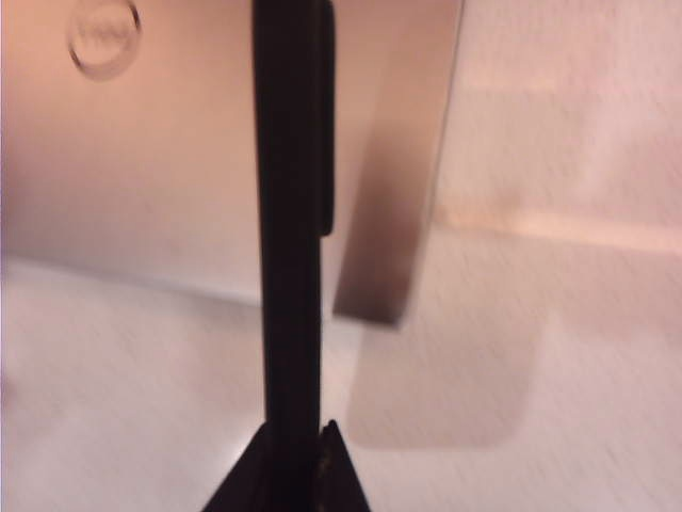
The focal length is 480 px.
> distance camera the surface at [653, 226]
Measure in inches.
It's roughly 7.2in from the lens.
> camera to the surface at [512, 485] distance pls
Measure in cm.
The camera is 19.2cm from the surface at [512, 485].
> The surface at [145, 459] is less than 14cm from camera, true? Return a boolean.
false
